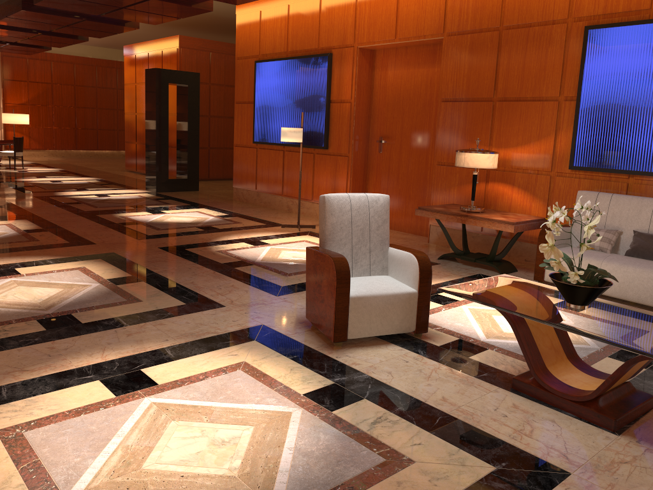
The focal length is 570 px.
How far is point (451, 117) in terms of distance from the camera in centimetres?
708

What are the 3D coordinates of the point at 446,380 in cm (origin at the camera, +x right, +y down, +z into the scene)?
(70, 93, 332)

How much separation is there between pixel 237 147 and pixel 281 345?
7.48 meters

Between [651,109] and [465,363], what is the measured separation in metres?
3.43

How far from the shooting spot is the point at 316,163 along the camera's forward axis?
29.7ft

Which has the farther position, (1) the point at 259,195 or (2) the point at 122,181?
(2) the point at 122,181

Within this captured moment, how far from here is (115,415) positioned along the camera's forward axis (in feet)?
9.02

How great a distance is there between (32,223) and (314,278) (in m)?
5.33

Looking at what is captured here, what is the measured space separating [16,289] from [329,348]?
9.06 ft

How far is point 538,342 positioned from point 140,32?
684 inches

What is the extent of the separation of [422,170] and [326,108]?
6.12 ft

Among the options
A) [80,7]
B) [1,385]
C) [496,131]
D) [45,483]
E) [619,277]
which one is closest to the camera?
[45,483]

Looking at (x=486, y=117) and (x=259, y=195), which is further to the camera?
(x=259, y=195)

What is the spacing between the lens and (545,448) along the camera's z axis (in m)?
2.63

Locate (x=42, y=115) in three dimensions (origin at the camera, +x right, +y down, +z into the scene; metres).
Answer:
(-10.34, -3.90, 20.56)

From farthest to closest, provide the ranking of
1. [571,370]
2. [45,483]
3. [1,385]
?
[571,370]
[1,385]
[45,483]

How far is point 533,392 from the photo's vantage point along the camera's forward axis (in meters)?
3.15

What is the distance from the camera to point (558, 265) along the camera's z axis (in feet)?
9.56

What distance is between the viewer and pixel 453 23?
696cm

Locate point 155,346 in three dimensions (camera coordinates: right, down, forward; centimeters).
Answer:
(-110, 80, 362)

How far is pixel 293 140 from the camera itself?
25.3 ft

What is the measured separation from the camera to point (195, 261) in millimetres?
5938

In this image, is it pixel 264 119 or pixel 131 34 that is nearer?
pixel 264 119
